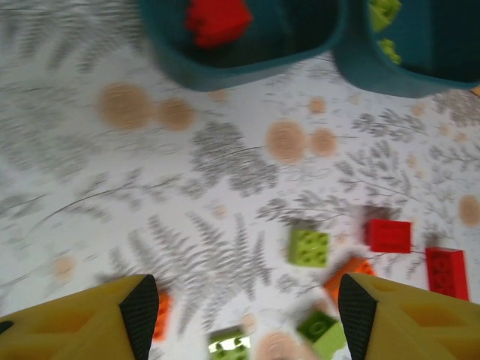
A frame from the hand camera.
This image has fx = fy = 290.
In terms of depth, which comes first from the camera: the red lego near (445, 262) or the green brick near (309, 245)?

It's the green brick.

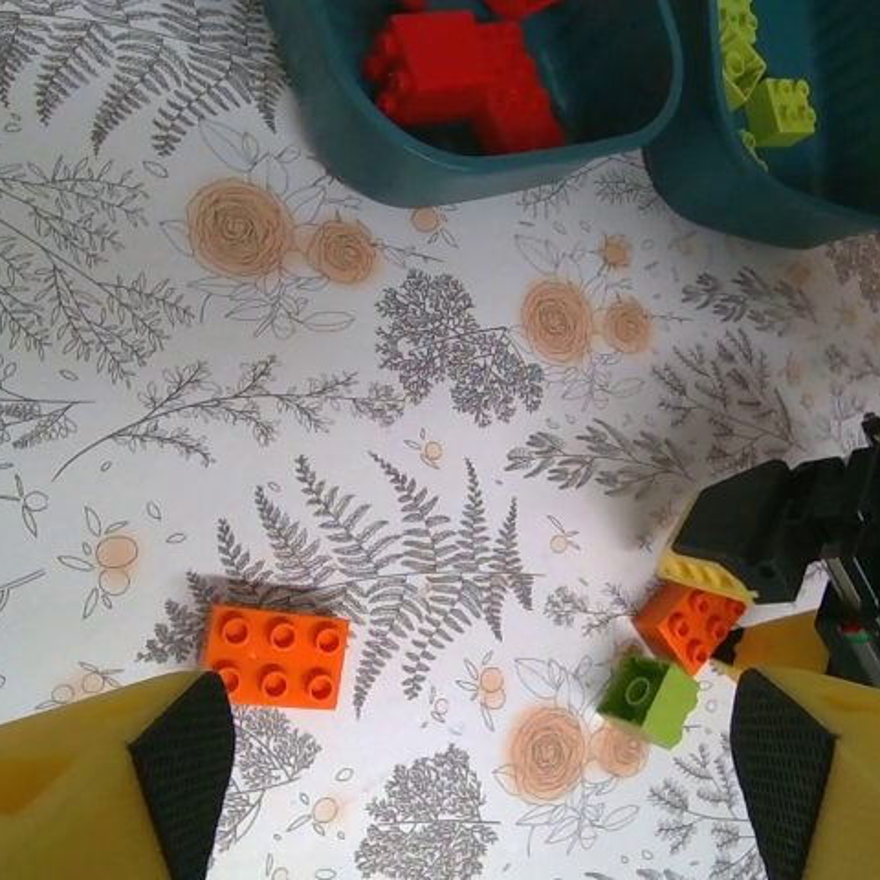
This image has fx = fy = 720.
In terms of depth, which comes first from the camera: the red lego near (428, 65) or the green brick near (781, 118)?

It's the red lego.

